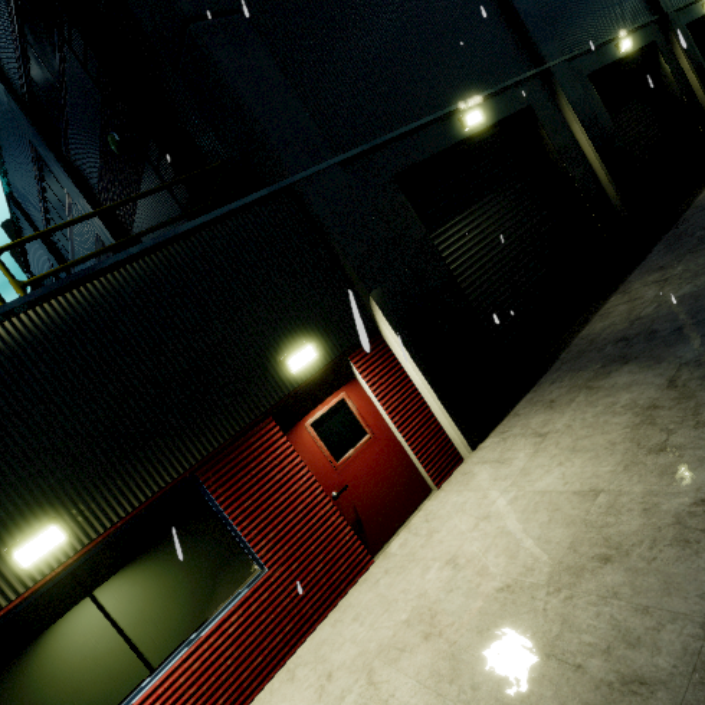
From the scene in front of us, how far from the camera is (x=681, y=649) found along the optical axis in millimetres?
2882

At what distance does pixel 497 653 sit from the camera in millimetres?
3595

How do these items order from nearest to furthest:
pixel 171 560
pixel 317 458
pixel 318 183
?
pixel 171 560 → pixel 317 458 → pixel 318 183

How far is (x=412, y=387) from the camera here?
23.6 feet

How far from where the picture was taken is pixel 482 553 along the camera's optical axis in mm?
4848

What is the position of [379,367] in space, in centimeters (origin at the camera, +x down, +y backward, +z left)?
(27, -698, -38)

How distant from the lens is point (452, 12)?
33.6ft

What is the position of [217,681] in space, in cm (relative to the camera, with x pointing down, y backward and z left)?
(367, -477, 150)

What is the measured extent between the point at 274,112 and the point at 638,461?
6499 millimetres

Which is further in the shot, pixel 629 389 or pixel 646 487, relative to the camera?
pixel 629 389

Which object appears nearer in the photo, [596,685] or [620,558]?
[596,685]

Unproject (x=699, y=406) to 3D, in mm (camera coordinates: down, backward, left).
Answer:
(608, -5046, -3682)

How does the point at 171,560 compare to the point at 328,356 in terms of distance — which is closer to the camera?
the point at 171,560

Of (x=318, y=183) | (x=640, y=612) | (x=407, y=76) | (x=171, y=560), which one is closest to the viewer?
(x=640, y=612)

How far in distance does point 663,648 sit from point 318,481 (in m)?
4.04

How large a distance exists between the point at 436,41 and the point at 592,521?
30.9 ft

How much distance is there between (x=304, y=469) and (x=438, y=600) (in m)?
2.28

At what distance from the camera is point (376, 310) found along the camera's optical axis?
7.00 meters

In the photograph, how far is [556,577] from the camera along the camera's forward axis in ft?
13.1

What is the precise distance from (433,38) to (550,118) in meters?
3.39

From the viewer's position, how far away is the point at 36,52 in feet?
36.2

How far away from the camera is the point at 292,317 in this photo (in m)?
6.46

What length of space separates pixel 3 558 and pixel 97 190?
11.2 m
